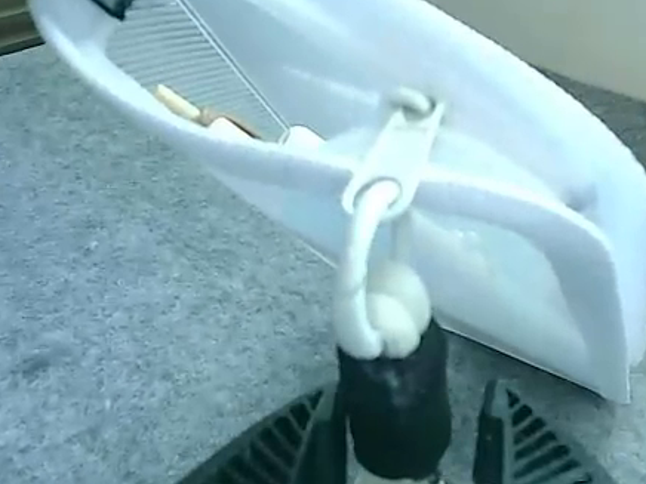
Operator: What depth would a depth sensor at the camera report for the zip slider at 400,141?
Robot: 10.3 cm
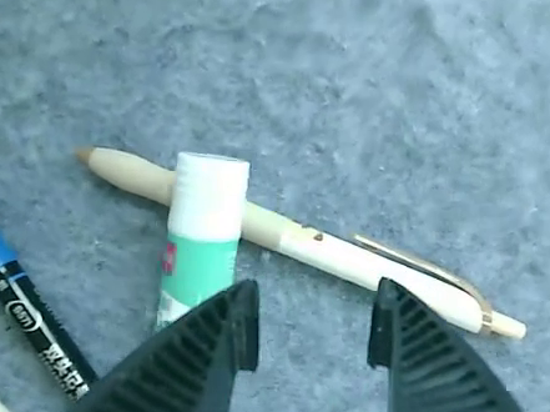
Operator: What depth would a depth sensor at the camera report for the beige pen at 312,245?
Robot: 16.6 cm
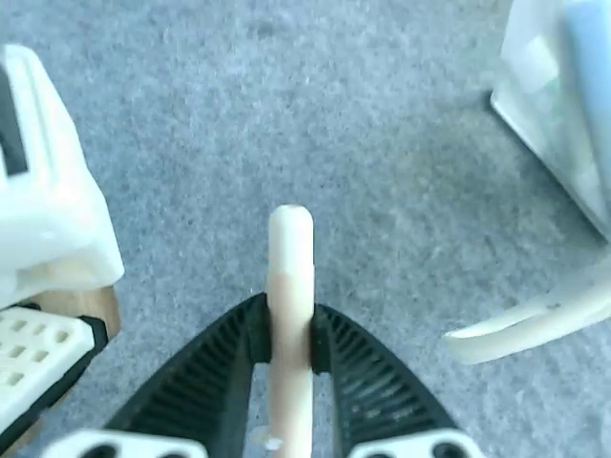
Operator: What depth would a depth sensor at the camera report for the cream stick at 289,277?
Robot: 11.6 cm
